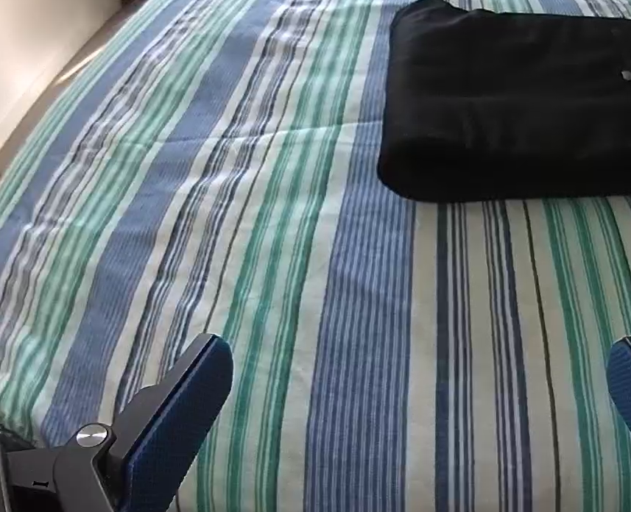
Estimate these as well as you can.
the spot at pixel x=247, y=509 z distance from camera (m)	0.218
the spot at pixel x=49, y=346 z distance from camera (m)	0.319
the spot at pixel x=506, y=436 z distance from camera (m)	0.198
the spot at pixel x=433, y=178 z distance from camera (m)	0.280
